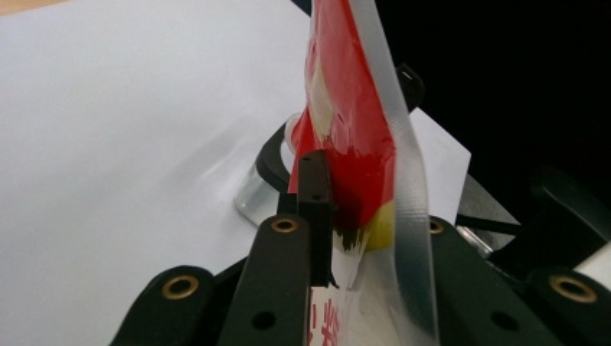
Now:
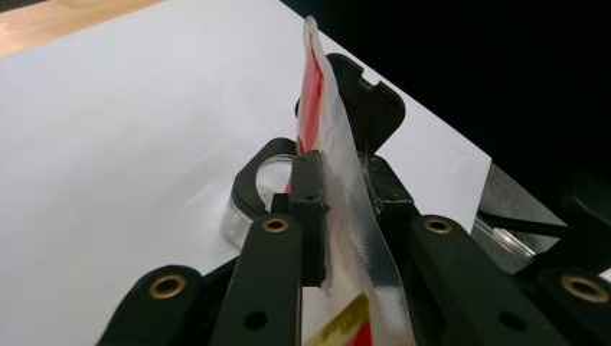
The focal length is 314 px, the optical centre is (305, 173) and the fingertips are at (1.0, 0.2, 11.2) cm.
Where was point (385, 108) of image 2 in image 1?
[405, 90]
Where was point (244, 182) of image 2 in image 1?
[269, 152]
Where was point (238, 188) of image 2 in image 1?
[264, 156]
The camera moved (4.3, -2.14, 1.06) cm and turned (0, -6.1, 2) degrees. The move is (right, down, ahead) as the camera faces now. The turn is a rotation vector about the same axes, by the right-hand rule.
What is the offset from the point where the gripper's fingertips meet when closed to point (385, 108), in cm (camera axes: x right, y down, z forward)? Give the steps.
Same point in image 1: (405, 90)
Lens distortion: small
Without the rotation = (405, 90) rotated by (0, 6.1, -2) degrees = (440, 82)
Parallax in x = 440 - 385 = 55 px
Pixels from centre = 440 - 305 = 135 px
Depth = (focal length * move right - pixels from centre * move ahead) / parallax = (314 * 4.3 - 135 * 1.06) / 55 = (1350.2 - 143.1) / 55 = 1207.1 / 55 = 21.9 cm
Right of the camera = (x - centre x) * depth / focal length = (385 - 305) * 21.9 / 314 = 5.6 cm
Down from the camera = (y - centre y) * depth / focal length = (108 - 173) * 21.9 / 314 = -4.5 cm
Offset = (right, down, depth) - fingertips = (5.6, -4.5, 21.9) - (1.0, 0.2, 11.2) = (4.6, -4.7, 10.7) cm
Would the fingertips close on that exact spot? no
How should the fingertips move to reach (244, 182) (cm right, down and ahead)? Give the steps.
Same point in image 1: (269, 152)
Lens distortion: small
Without the rotation = (269, 152) rotated by (0, 6.1, -2) degrees = (302, 153)
Parallax in x = 302 - 244 = 58 px
Pixels from centre = 302 - 305 = -3 px
Depth = (focal length * move right - pixels from centre * move ahead) / parallax = (314 * 4.3 - (-3) * 1.06) / 58 = (1350.2 - (-3.18)) / 58 = 1353.38 / 58 = 23.3 cm
Right of the camera = (x - centre x) * depth / focal length = (244 - 305) * 23.3 / 314 = -4.5 cm
Down from the camera = (y - centre y) * depth / focal length = (182 - 173) * 23.3 / 314 = 0.7 cm
Offset = (right, down, depth) - fingertips = (-4.5, 0.7, 23.3) - (1.0, 0.2, 11.2) = (-5.5, 0.5, 12.1) cm
Would the fingertips close on that exact spot? no
